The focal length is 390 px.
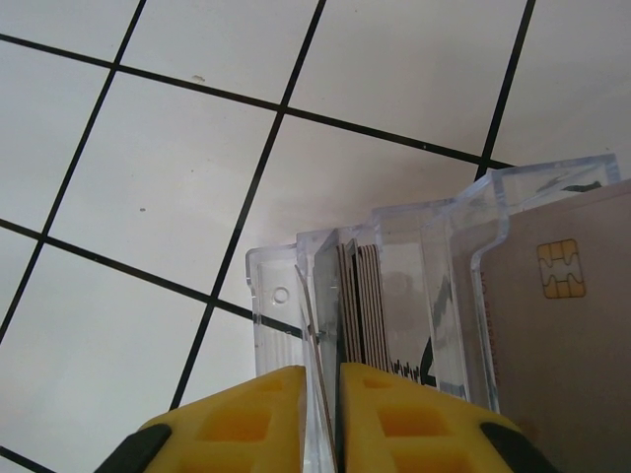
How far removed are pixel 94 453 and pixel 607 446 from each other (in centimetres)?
20.0

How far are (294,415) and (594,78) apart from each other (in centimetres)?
20.2

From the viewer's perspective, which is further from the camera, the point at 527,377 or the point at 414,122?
the point at 414,122

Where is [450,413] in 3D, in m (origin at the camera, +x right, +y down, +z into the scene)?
(0.023, 0.030, 0.066)

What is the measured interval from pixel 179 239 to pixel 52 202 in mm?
76

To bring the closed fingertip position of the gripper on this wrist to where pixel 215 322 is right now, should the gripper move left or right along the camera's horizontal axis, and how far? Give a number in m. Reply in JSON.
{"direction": "left", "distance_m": 0.049}

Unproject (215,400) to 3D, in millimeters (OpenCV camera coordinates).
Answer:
(-18, 30, 72)

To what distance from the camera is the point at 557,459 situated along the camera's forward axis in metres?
0.075

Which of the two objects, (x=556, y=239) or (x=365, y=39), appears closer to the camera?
(x=556, y=239)

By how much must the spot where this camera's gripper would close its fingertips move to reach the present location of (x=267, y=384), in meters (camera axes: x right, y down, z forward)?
(-0.012, -0.006, -0.016)

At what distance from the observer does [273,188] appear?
18.9 cm

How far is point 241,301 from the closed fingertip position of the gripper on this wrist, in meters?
0.096

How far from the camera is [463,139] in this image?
180 mm

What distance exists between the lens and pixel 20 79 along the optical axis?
0.220m

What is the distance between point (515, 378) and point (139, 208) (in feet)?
0.591

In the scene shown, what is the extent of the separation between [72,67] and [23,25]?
4.6 cm

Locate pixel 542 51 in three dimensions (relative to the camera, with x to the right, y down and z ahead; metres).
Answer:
(0.108, -0.089, 0.182)

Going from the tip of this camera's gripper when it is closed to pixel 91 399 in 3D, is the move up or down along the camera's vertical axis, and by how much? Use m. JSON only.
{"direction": "down", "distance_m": 0.041}

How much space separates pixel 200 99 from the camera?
202 mm

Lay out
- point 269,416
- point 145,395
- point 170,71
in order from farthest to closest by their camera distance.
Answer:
1. point 170,71
2. point 145,395
3. point 269,416

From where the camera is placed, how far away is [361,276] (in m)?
0.098

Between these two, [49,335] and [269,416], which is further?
[49,335]

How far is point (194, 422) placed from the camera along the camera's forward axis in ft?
0.213

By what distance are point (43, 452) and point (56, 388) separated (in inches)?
1.14

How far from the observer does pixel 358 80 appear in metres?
0.192

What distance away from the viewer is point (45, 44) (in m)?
0.221

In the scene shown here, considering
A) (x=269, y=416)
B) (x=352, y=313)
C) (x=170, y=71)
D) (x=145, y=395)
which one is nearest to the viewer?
(x=269, y=416)
